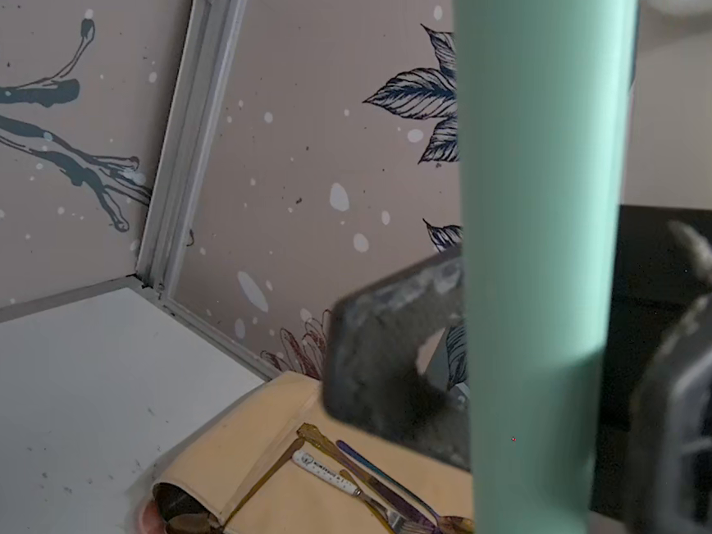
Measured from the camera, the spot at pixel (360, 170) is 75.3 cm away.
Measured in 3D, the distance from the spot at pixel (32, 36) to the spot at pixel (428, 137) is 41.0 cm.
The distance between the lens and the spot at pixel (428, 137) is 69.4 cm.
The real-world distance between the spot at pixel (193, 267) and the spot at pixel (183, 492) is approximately 41.7 cm.
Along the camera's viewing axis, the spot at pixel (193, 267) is 93.5 cm out.
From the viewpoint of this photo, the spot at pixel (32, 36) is 70.6 cm away.
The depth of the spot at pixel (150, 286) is 92.9 cm.
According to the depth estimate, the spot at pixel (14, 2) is 67.5 cm from the camera.
